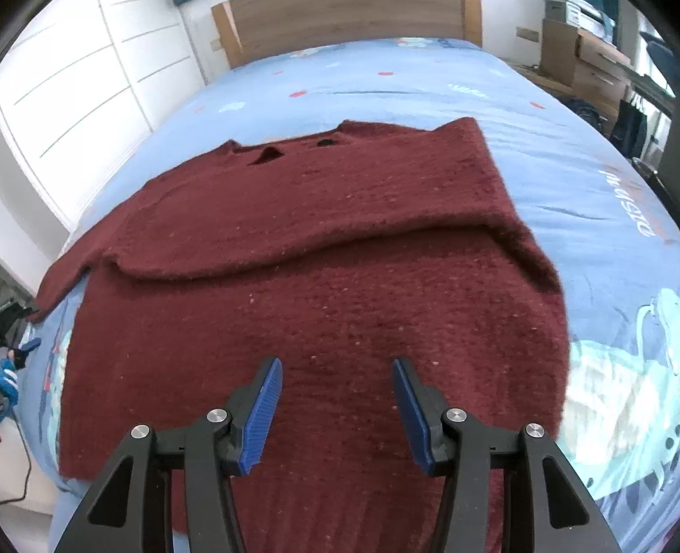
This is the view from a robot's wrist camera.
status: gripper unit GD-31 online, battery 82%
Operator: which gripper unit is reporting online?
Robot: The gripper unit online is GD-31.
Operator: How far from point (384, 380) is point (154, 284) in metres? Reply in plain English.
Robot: Roughly 0.238 m in a straight line.
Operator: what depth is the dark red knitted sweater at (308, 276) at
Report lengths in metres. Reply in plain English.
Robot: Depth: 0.203 m.
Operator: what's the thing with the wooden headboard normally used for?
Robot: It's a bed, used for sleeping or resting on.
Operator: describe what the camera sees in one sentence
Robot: A dark red knitted garment lies spread out on a bed with a blue patterned cover, with two black gripper fingers with blue pads in front of it.
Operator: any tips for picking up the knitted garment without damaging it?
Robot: Pinch a fold gently, don't snag the knit.
